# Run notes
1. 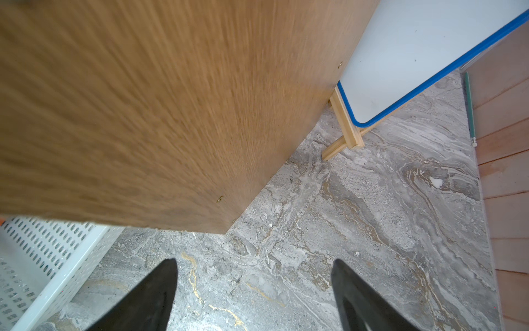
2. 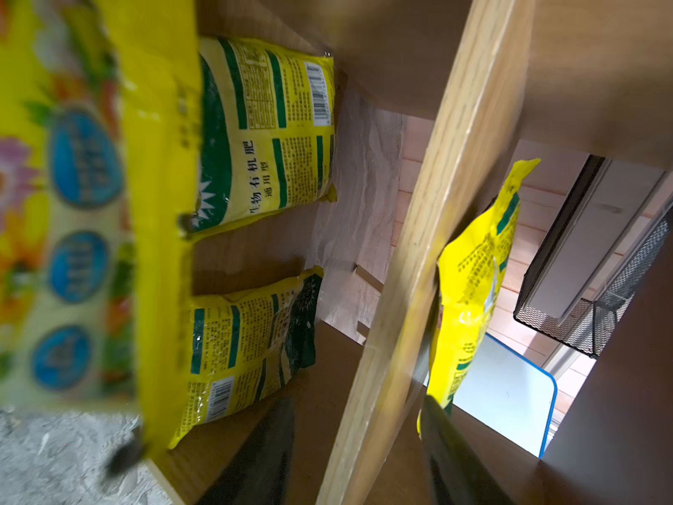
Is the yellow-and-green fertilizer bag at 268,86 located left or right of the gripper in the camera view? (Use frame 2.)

left

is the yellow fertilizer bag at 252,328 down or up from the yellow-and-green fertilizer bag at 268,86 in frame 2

down

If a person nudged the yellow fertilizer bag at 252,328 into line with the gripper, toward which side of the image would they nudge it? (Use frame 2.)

right

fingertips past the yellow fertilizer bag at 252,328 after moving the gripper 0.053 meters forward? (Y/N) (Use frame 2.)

N

